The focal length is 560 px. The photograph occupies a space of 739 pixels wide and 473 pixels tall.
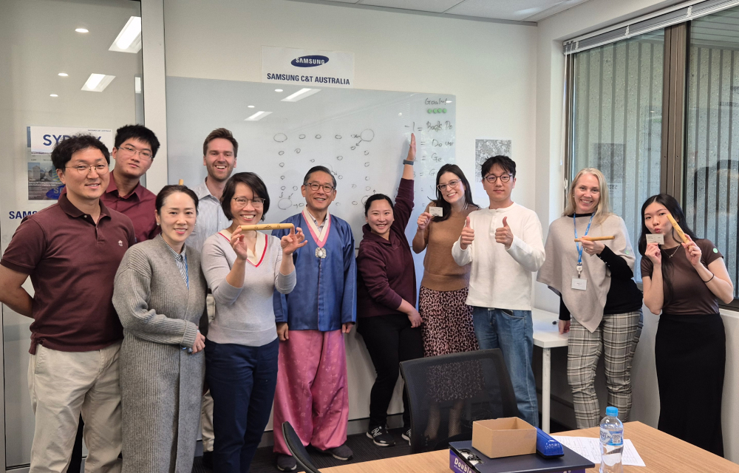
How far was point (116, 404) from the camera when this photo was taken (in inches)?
94.7

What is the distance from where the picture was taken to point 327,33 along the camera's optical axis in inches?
151

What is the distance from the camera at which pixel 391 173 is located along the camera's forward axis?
404 cm

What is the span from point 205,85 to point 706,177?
3.05 metres

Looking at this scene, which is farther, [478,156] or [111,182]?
[478,156]

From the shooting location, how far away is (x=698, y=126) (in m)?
3.28

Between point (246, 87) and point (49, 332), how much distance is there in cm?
200

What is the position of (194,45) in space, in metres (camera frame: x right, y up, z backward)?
(-1.10, 1.20, -3.53)

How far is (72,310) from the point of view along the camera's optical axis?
2.29m

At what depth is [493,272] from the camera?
10.7 feet

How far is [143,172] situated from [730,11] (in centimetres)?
323

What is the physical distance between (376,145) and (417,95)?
19.4 inches

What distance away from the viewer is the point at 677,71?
335 cm

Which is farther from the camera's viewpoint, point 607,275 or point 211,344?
point 607,275

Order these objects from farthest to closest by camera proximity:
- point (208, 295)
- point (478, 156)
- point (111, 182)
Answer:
point (478, 156) > point (208, 295) > point (111, 182)

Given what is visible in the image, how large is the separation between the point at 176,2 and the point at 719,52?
319 centimetres

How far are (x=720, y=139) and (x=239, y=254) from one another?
271 cm

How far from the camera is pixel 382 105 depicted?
3.99 m

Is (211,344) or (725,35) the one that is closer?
(211,344)

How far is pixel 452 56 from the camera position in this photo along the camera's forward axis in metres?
4.19

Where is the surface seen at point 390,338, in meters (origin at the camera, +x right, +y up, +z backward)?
(0.14, -0.66, -3.64)

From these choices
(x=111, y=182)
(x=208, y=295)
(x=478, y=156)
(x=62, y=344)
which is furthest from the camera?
(x=478, y=156)

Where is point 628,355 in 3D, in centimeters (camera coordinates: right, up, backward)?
(148, -68, -321)
